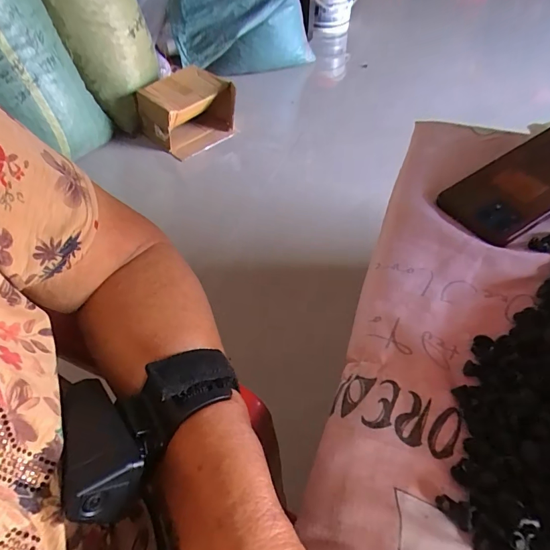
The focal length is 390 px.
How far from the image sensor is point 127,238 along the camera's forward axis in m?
0.253

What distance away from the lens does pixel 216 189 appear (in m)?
1.417

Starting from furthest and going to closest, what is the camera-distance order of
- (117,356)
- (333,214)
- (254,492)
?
1. (333,214)
2. (117,356)
3. (254,492)

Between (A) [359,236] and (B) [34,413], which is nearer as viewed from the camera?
(B) [34,413]

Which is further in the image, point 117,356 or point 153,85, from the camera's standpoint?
point 153,85

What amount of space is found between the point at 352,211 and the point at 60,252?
1223mm

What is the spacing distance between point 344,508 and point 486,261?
0.221 meters

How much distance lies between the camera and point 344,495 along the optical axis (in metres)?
0.218

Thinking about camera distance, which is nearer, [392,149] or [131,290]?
[131,290]

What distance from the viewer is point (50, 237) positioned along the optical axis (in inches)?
7.92

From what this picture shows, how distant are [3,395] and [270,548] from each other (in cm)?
12.6

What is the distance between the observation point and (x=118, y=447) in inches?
7.11

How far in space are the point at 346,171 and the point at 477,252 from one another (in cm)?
95.8

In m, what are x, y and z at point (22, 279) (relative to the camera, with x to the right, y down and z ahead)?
(-0.126, 0.002, 0.193)

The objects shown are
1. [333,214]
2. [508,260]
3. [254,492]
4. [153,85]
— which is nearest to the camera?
[254,492]

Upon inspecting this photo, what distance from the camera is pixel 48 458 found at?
172mm

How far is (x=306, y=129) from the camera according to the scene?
1.140 m

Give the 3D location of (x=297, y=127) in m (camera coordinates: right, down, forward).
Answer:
(0.063, -0.423, 1.135)

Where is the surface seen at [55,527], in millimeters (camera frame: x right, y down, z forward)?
(-93, 107, 163)

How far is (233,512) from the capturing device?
15.7cm

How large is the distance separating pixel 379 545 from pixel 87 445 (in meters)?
0.156

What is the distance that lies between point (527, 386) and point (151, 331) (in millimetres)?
230

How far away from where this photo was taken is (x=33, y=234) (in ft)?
0.642
